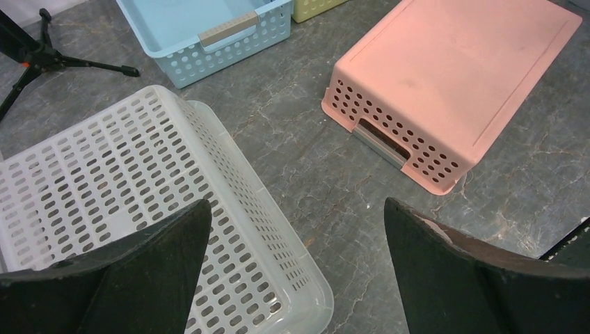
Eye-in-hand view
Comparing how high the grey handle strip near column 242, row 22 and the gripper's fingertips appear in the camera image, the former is higher.
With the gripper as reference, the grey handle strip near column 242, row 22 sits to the left.
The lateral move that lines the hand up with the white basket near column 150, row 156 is 14 cm to the left.
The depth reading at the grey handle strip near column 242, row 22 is 38 cm.
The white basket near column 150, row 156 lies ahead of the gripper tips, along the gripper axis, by 11 cm.
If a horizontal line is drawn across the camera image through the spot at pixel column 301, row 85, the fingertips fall below it.
